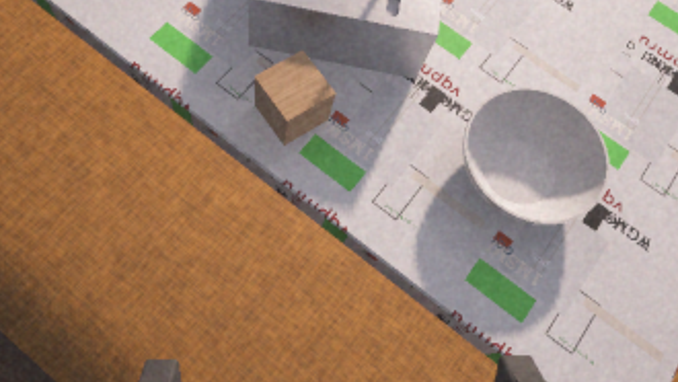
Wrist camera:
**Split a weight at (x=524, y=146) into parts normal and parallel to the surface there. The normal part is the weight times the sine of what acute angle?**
88 degrees

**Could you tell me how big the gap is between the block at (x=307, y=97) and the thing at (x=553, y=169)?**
4.1 inches

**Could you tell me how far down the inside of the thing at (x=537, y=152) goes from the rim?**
1.3 inches

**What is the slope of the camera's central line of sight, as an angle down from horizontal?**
68 degrees

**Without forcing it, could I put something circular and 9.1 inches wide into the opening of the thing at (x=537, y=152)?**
no

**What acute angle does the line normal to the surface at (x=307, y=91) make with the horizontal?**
90 degrees

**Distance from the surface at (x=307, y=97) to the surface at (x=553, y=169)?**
8.4 inches

